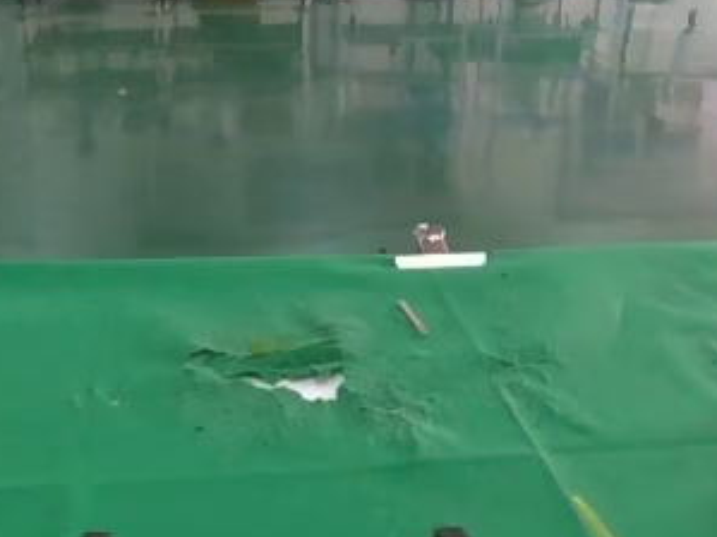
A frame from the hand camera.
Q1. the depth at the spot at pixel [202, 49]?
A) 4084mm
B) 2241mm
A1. A) 4084mm

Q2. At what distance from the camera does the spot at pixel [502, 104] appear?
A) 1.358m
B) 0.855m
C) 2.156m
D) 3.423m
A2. D) 3.423m

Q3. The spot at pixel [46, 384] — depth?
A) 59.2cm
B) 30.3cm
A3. A) 59.2cm

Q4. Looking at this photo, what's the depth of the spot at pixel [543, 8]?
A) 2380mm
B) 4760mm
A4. B) 4760mm

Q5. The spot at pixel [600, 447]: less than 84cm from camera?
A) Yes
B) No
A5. A) Yes

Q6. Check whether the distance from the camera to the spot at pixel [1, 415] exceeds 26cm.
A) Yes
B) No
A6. A) Yes

